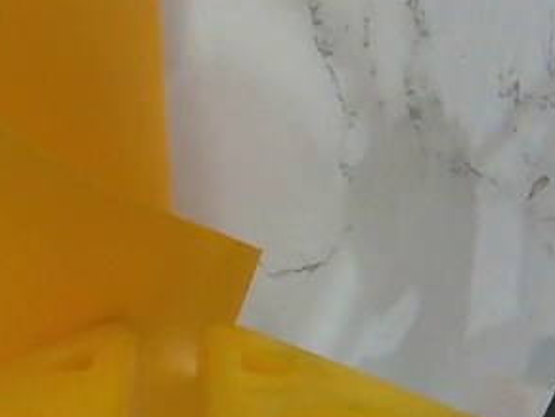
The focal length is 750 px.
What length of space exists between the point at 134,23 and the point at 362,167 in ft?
0.25

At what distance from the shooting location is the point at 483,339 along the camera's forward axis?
0.25 meters

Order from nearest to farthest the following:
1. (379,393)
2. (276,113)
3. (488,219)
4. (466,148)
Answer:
(379,393), (276,113), (466,148), (488,219)

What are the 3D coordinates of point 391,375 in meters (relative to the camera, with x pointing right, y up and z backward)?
(0.029, -0.043, -0.207)

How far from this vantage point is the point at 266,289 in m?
0.15

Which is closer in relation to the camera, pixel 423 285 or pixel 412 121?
pixel 412 121

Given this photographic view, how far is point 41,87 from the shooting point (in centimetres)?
9.9

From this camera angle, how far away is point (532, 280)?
10.66 inches

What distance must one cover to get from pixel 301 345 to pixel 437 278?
0.193 feet

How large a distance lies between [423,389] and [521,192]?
68 mm

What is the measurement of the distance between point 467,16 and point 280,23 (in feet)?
0.24

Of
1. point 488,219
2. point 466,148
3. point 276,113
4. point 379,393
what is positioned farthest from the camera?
point 488,219

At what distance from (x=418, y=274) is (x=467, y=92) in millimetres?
49

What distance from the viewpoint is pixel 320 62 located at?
0.15 metres

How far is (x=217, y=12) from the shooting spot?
123 millimetres

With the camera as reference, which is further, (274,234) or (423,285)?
(423,285)

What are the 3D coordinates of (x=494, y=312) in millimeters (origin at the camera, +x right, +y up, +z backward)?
(67, -32, -251)

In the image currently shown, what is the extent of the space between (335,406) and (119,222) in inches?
1.34

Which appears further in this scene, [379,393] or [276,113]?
[276,113]

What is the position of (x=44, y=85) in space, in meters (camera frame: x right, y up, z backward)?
(-0.032, 0.017, -0.099)

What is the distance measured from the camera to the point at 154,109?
0.380ft

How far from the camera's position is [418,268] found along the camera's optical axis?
0.668ft

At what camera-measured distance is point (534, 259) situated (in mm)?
268
